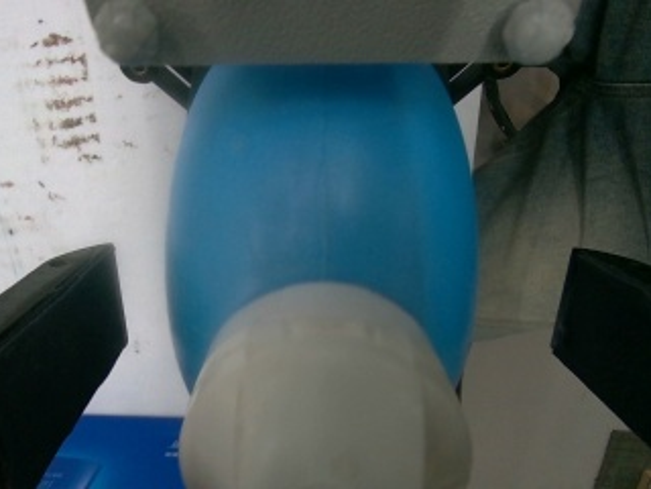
20 inches — is pixel (513, 113) closer than that to the camera? Yes or no? No
2 inches — is pixel (643, 367) closer than that to the camera? Yes or no? No
20 inches — is pixel (31, 172) closer than that to the camera? Yes or no? Yes
7 inches — is pixel (536, 247) closer than that to the camera? Yes or no? No
110 inches — is pixel (538, 371) closer than that to the camera? Yes or no? Yes
5 inches — is pixel (409, 210) closer than that to the camera? Yes or no? Yes
Tell me if pixel (523, 272) is nearer to the camera than 7 inches. Yes or no? No
How far are pixel (513, 113) and pixel (538, 371) from each other? 26.5 inches
